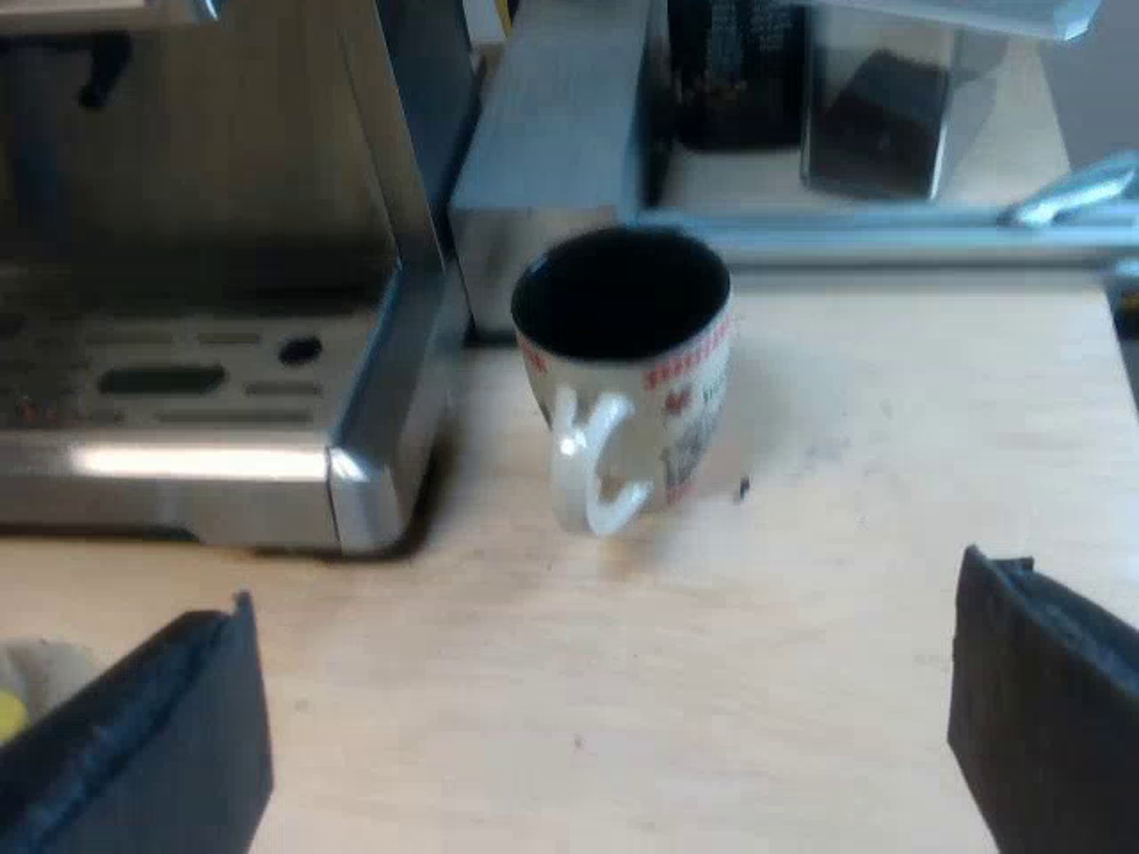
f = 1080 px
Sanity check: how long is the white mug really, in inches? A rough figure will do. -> 5
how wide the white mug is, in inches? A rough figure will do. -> 3
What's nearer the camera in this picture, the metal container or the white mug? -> white mug
